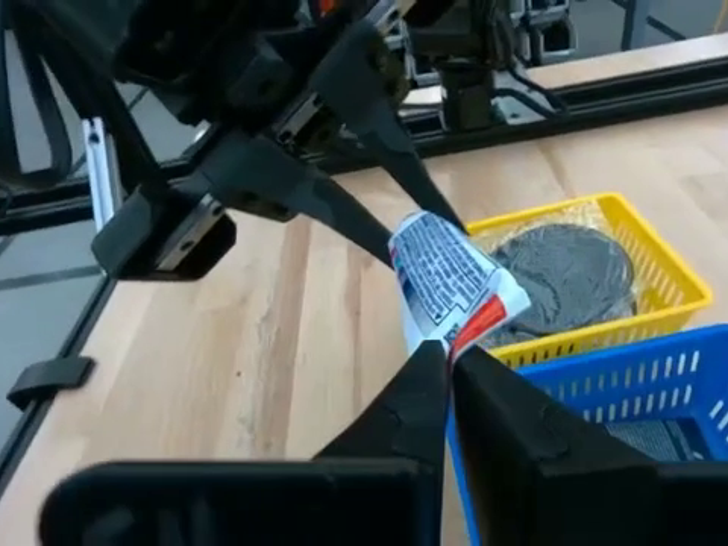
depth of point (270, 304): 400 millimeters.
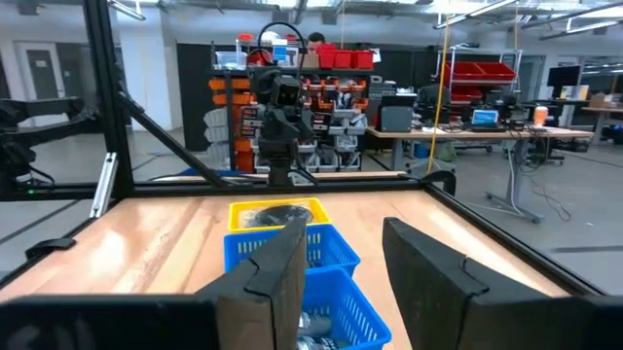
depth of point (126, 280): 417 millimeters.
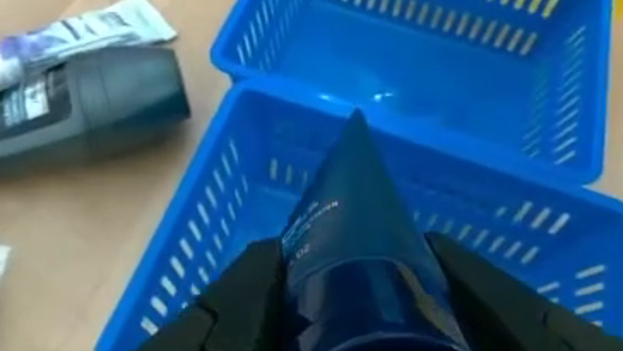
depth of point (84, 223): 233 millimeters.
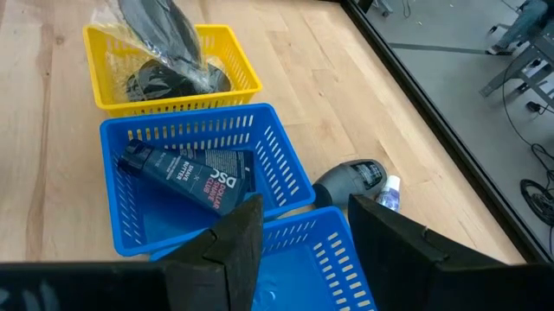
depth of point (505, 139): 2091 millimeters.
